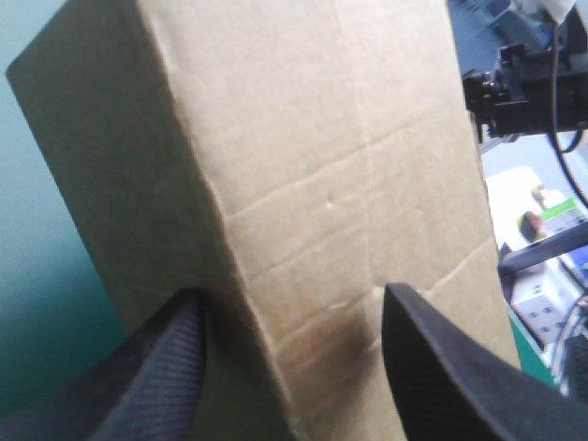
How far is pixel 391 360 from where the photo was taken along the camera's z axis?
0.113 meters

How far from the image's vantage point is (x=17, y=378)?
28.3 centimetres

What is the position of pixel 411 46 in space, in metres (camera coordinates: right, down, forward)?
(0.040, -0.060, 0.156)

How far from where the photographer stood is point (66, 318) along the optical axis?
31.5 cm

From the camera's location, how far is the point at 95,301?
0.333 metres

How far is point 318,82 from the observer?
124 millimetres

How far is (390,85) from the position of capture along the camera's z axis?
0.147 m

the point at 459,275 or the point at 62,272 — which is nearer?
the point at 459,275

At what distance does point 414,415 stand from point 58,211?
0.324 m

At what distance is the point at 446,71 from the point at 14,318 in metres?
0.290

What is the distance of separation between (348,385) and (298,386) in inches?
0.76

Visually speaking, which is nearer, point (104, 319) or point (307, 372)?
point (307, 372)

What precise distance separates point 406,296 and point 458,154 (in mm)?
90

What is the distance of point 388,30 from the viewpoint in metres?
0.147

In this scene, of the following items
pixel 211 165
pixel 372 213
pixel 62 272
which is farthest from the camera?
pixel 62 272

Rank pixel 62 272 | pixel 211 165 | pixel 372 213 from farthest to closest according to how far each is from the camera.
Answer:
pixel 62 272 > pixel 372 213 > pixel 211 165

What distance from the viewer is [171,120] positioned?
0.096 m

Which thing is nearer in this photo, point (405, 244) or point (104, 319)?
point (405, 244)

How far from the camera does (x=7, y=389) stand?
27.7 centimetres

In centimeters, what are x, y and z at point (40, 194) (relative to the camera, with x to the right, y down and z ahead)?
(-18.9, -2.0, 34.7)

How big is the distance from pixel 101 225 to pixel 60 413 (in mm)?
88

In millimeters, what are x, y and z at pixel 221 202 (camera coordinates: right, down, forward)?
(-16, -4, 101)

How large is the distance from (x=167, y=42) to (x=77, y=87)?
0.043 metres
